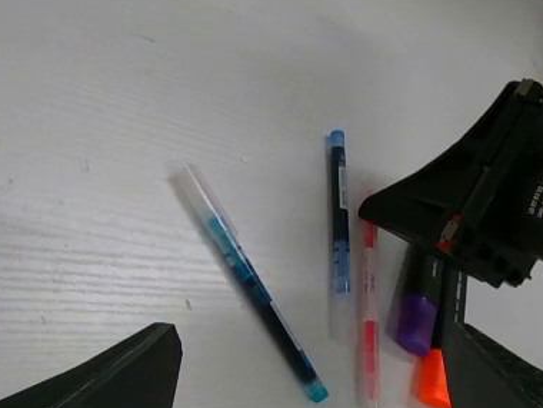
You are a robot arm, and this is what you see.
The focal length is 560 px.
please estimate depth for the blue pen at pixel 189,179
Use centimeters. Leave out the unit.
29
You're trying to reach the blue pen at pixel 189,179. Move left or right?
left
